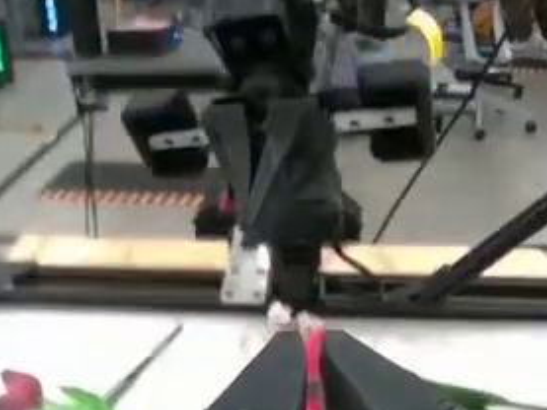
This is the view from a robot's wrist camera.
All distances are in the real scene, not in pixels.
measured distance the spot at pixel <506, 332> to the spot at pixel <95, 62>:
907 mm
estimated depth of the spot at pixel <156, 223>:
2667 mm
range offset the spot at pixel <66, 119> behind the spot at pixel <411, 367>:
3379 mm
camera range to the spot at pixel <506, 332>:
680 mm
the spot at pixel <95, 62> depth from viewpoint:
1237 mm
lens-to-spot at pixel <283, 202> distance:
371 mm
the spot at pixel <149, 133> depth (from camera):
412 mm
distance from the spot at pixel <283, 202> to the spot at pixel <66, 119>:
3897 mm
